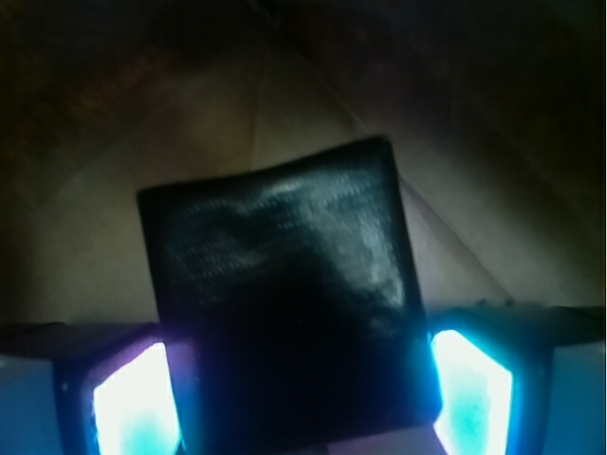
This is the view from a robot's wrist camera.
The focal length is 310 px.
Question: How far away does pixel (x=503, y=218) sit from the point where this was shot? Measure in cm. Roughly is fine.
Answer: 8 cm.

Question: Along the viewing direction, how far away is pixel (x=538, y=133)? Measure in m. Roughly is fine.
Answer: 0.08 m.

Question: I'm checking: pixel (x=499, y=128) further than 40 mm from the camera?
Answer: Yes.

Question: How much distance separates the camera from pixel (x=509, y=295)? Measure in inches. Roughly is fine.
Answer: 3 in.

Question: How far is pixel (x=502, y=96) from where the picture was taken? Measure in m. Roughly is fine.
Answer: 0.08 m.

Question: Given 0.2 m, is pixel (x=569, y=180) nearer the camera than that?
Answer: Yes.

